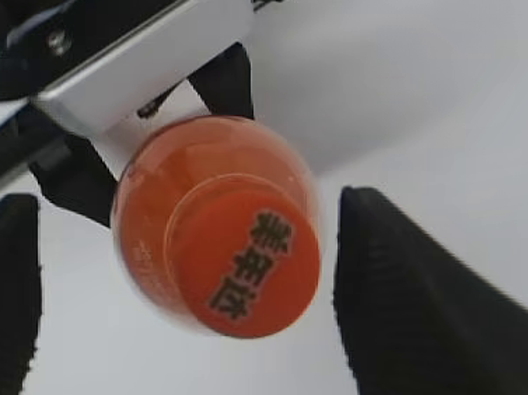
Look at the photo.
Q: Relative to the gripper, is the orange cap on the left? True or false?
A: False
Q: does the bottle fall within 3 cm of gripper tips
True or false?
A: True
